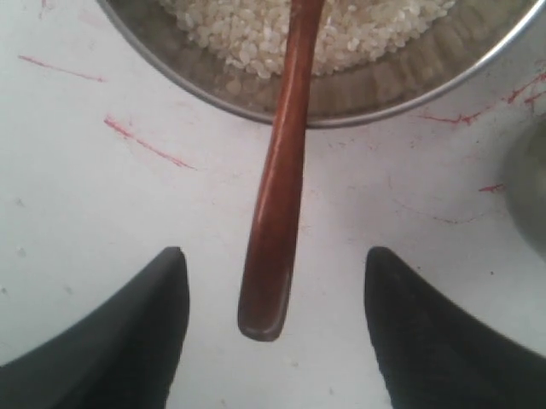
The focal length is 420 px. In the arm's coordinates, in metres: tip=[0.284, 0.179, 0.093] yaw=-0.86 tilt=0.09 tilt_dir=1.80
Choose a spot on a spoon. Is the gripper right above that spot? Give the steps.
Spoon: at (275, 213)
Going straight down, the gripper lands at: (279, 286)
Offset right in the image ≈ -0.001 m
Offset up in the image ≈ 0.023 m
Image right, in the arm's axes = (cos(yaw), sin(yaw)) = (cos(-0.86), sin(-0.86)) = (0.652, -0.758)
Image up, in the arm's axes = (-sin(yaw), cos(yaw)) = (0.758, 0.652)
Move = offset right × image right + offset up × image up = -0.001 × (0.652, -0.758) + 0.023 × (0.758, 0.652) = (0.017, 0.016) m
Goal = tip + move = (0.284, 0.179) + (0.017, 0.016) = (0.301, 0.195) m
Distance to move = √(0.017² + 0.016²) = 0.023 m
Lined up (within 0.02 m)? 0.023 ≥ 0.02, so no
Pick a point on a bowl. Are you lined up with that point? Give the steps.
Bowl: at (341, 111)
Going straight down, the gripper lands at: (279, 286)
Offset right in the image ≈ 0.017 m
Offset up in the image ≈ 0.051 m
Image right, in the arm's axes = (cos(yaw), sin(yaw)) = (cos(-0.86), sin(-0.86)) = (0.652, -0.758)
Image up, in the arm's axes = (-sin(yaw), cos(yaw)) = (0.758, 0.652)
Move = offset right × image right + offset up × image up = 0.017 × (0.652, -0.758) + 0.051 × (0.758, 0.652) = (0.050, 0.020) m
Goal = tip + move = (0.284, 0.179) + (0.050, 0.020) = (0.334, 0.199) m
Distance to move = √(0.050² + 0.020²) = 0.054 m
Lined up (within 0.02 m)? 0.054 ≥ 0.02, so no
